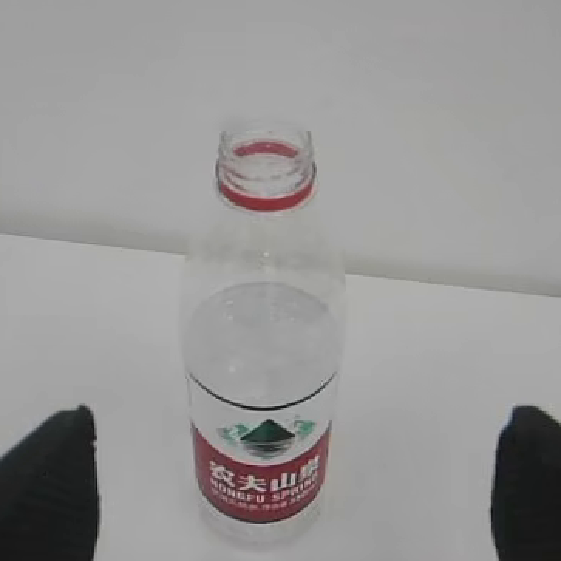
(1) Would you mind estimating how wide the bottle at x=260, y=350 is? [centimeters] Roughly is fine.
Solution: Approximately 6 cm.
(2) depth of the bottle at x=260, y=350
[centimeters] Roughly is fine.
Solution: Approximately 27 cm.
